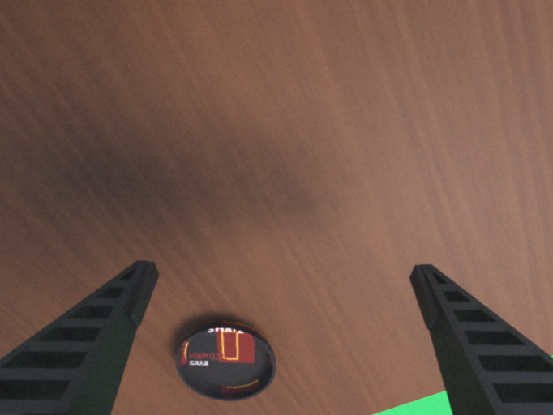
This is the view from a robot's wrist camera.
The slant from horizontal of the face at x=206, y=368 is 0°.
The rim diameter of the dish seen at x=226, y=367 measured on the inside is 5.6 cm.
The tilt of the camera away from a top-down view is 22°.
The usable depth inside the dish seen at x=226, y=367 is 0.7 cm.
